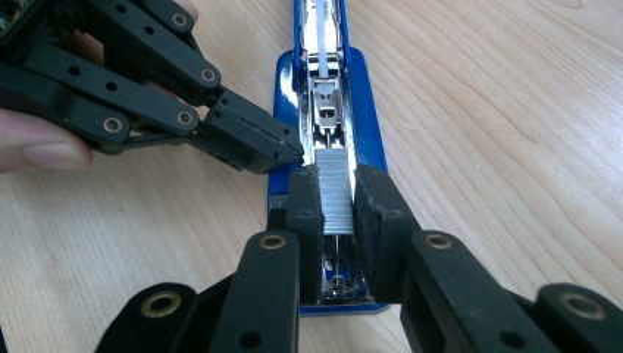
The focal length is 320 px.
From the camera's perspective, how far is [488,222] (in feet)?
0.487

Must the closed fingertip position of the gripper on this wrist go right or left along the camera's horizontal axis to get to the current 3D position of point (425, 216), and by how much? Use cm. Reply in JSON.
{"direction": "right", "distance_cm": 4.5}

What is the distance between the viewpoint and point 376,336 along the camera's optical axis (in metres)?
0.133

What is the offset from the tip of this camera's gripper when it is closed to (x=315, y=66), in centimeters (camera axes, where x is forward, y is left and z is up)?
(2.9, 0.7, 5.5)

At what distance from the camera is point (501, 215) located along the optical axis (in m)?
0.149

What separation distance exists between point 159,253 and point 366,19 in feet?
0.573

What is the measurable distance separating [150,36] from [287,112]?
6.8 centimetres

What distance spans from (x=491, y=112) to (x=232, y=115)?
13.6 centimetres

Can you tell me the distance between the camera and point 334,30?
0.150 m

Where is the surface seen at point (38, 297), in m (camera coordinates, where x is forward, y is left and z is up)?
(0.142, 0.122, -0.054)

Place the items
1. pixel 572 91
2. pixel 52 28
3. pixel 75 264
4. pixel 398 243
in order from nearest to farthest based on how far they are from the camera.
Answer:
pixel 398 243 < pixel 52 28 < pixel 75 264 < pixel 572 91

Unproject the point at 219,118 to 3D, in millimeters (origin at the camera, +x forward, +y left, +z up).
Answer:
(118, 34, 21)

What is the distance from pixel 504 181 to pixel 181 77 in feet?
0.500

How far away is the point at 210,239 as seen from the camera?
0.149 meters

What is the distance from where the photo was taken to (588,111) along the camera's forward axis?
168 mm

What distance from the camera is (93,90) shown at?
0.311 feet

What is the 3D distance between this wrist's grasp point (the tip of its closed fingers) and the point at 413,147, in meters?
0.070

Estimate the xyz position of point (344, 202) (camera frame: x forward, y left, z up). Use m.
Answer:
(0.094, -0.010, -0.008)

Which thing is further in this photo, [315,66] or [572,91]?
[572,91]

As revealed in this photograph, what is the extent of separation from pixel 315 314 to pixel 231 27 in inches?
6.66

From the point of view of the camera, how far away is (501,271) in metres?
0.140

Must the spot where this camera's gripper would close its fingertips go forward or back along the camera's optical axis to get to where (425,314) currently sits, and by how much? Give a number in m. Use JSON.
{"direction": "back", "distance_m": 0.049}

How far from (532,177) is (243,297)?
15.9 centimetres

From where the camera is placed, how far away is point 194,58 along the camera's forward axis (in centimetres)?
11.5

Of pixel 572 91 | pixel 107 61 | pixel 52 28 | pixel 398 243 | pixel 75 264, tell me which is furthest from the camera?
pixel 572 91

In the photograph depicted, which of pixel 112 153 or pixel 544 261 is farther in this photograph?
pixel 544 261

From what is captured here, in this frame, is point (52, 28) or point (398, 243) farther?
point (52, 28)
